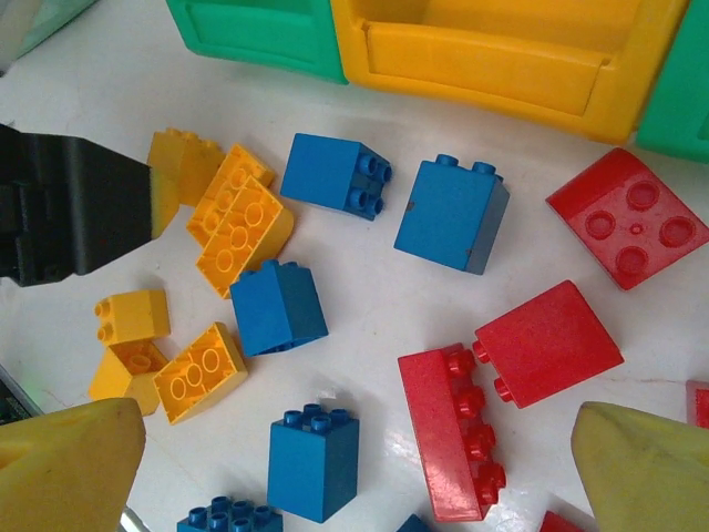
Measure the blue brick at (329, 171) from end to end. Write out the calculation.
Real size: about 4.8 cm
Opposite edges: (289, 160), (384, 186)
Size in the image = sqrt((384 - 289)^2 + (186 - 160)^2) = 98 px
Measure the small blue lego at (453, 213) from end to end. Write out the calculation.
Real size: about 3.7 cm
Opposite edges: (438, 261), (468, 170)
Size in the image = sqrt((468 - 438)^2 + (261 - 170)^2) = 96 px
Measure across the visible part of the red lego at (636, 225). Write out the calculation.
Real size: about 4.5 cm
Opposite edges: (587, 168), (669, 264)
Size in the image = sqrt((669 - 587)^2 + (264 - 168)^2) = 126 px
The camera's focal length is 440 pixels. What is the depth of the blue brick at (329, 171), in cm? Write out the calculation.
Depth = focal length * real size / size in the image = 440 * 4.8 / 98 = 21.6 cm
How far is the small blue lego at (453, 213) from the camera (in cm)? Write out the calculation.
Depth = focal length * real size / size in the image = 440 * 3.7 / 96 = 17.0 cm
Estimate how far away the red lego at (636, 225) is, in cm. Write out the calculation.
Depth = focal length * real size / size in the image = 440 * 4.5 / 126 = 15.7 cm
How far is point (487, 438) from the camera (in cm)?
17.4
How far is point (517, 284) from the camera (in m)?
0.19
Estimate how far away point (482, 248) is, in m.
0.18
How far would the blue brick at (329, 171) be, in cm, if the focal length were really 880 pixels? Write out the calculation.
Depth = focal length * real size / size in the image = 880 * 4.8 / 98 = 43.1 cm
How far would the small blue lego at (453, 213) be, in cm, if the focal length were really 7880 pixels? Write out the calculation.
Depth = focal length * real size / size in the image = 7880 * 3.7 / 96 = 303.7 cm
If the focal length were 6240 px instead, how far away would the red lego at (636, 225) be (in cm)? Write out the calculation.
Depth = focal length * real size / size in the image = 6240 * 4.5 / 126 = 222.9 cm
